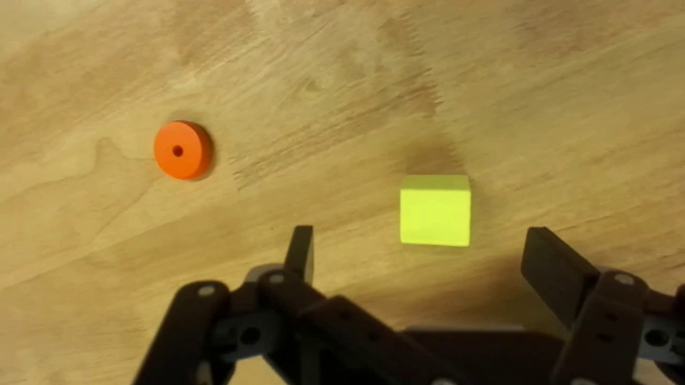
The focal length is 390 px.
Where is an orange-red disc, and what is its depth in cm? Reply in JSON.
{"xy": [182, 139], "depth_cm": 24.4}
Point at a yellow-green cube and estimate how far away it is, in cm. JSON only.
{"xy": [434, 194], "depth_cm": 19.3}
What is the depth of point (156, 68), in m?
0.253
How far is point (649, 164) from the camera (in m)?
0.194
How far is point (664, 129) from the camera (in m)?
0.191
